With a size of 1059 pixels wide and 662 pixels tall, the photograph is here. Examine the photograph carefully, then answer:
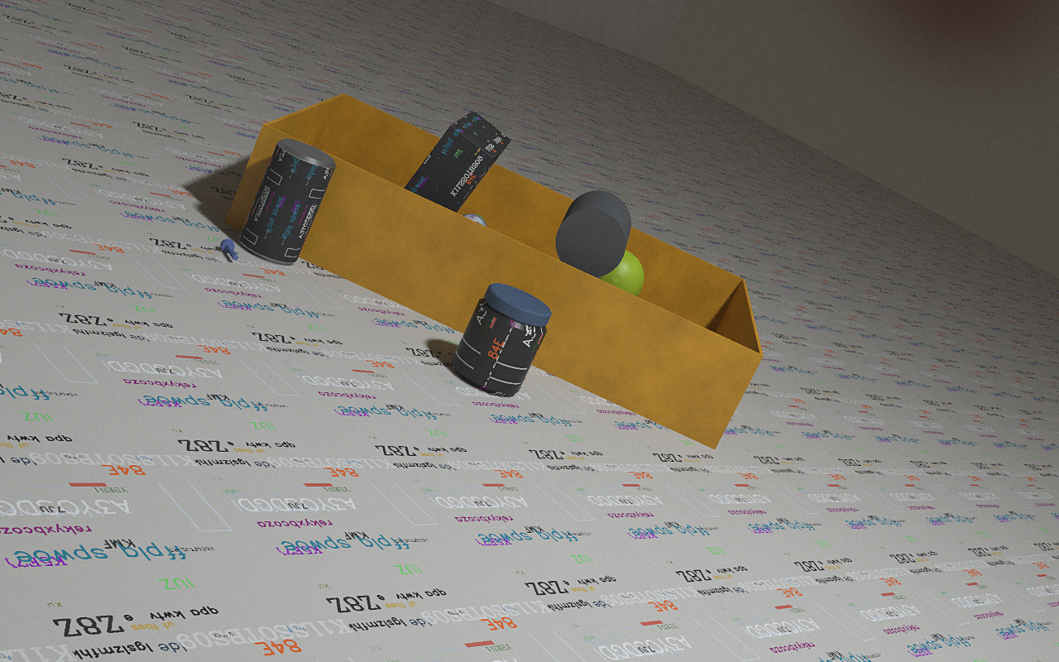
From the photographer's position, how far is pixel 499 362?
1436 millimetres

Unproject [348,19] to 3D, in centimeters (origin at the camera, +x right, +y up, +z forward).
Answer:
(-45.9, 79.1, 366.0)

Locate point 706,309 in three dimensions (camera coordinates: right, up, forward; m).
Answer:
(0.242, 0.030, 1.972)

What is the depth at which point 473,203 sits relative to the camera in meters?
1.967

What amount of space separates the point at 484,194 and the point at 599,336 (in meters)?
0.444

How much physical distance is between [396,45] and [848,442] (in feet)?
6.697

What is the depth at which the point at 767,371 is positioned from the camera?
2070 mm

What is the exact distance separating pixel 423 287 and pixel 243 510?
625 mm

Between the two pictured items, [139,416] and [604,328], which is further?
[604,328]

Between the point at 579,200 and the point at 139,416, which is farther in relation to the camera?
the point at 579,200

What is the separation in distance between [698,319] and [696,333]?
404 mm

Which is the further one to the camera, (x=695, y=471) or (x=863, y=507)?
(x=863, y=507)

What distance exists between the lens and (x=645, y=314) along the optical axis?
1.576m

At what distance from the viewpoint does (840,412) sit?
6.663 feet

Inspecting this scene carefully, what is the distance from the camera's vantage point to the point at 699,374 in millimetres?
1587

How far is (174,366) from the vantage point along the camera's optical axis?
3.853 feet

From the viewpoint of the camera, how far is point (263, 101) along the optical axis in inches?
89.96

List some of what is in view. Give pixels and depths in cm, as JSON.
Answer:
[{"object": "bolt", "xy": [228, 248], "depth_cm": 149.0}, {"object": "can", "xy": [287, 202], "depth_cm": 151.4}]
